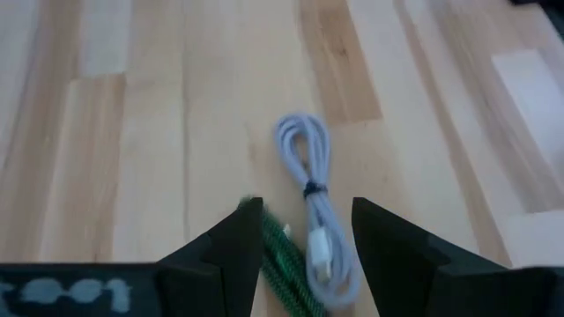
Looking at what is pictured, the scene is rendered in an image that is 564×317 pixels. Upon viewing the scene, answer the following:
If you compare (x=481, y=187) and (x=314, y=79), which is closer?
(x=481, y=187)

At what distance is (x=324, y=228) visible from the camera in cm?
14.7

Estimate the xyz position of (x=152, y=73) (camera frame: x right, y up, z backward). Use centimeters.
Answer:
(-9.8, 6.6, -21.1)

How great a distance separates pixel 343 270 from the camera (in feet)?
0.462

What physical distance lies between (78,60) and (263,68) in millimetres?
145

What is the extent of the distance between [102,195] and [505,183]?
247 mm

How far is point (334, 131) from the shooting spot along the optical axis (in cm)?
18.7

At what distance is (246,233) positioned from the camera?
7.6 cm

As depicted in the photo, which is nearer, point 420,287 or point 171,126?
point 420,287

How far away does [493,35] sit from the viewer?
0.691 ft

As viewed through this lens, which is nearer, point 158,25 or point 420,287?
point 420,287

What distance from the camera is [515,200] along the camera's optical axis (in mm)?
165

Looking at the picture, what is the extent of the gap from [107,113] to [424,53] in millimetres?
233

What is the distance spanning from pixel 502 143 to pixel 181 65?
0.226 m

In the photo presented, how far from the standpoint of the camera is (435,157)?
177 millimetres

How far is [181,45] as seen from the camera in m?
0.220

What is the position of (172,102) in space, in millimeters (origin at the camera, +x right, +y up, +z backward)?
(-79, 42, -201)
